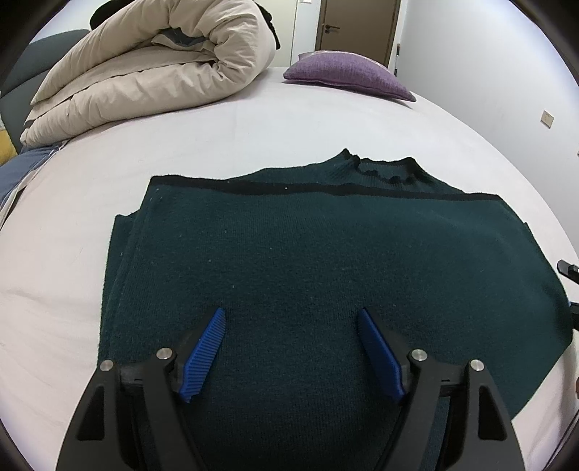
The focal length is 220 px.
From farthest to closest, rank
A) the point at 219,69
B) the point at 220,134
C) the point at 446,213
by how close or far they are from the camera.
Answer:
the point at 219,69 > the point at 220,134 > the point at 446,213

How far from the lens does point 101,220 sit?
16.0cm

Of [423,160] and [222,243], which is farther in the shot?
[423,160]

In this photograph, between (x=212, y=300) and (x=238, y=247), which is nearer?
(x=212, y=300)

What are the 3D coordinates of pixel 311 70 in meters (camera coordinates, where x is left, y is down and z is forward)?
(-0.066, -0.528, 0.485)

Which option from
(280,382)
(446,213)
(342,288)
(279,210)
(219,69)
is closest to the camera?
(280,382)

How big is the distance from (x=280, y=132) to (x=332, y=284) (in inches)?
9.61

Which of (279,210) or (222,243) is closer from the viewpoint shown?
(222,243)

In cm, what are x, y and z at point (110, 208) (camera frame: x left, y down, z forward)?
(18.5, -4.4, 17.1)

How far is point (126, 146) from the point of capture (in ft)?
0.837

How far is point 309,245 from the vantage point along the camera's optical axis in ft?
0.431

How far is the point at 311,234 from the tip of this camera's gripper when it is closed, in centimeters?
4.7

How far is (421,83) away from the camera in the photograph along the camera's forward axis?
129.6 centimetres

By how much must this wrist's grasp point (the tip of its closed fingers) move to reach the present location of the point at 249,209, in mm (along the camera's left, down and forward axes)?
(27, -62, 17)

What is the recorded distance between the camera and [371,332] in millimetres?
89

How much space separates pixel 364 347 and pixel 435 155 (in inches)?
14.48

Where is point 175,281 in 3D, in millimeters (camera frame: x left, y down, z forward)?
(62, 17, 109)

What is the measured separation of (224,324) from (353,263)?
79mm

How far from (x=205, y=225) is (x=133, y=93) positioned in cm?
45.1

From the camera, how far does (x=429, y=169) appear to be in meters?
0.262

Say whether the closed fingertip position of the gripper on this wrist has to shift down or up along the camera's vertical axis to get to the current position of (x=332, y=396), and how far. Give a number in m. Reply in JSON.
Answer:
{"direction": "down", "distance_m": 0.032}

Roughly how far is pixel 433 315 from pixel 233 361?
0.112 metres

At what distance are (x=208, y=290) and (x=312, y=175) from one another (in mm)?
138

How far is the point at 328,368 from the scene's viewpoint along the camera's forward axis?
91 mm

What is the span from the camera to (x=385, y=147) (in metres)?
0.280

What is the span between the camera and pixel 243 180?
0.172 m

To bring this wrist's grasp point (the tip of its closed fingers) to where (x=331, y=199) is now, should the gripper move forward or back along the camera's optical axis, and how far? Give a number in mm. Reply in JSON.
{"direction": "forward", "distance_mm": 38}
